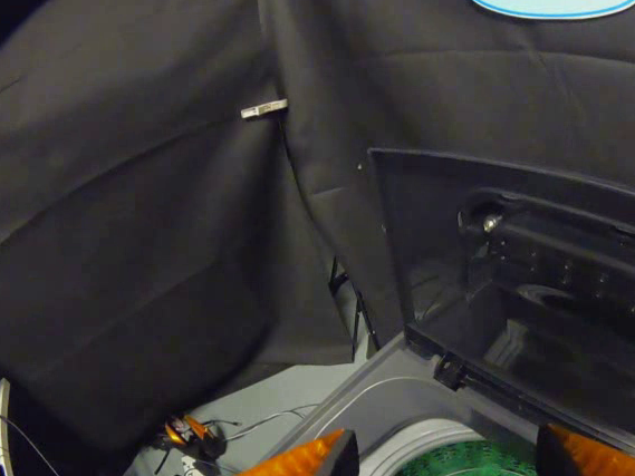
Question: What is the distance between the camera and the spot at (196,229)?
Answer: 899mm

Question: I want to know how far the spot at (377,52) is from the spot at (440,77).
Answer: 146mm

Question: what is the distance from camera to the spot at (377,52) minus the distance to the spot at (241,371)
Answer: -643mm

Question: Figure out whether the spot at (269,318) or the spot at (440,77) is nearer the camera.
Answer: the spot at (440,77)

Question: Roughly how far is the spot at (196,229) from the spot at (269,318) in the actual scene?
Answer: 415mm

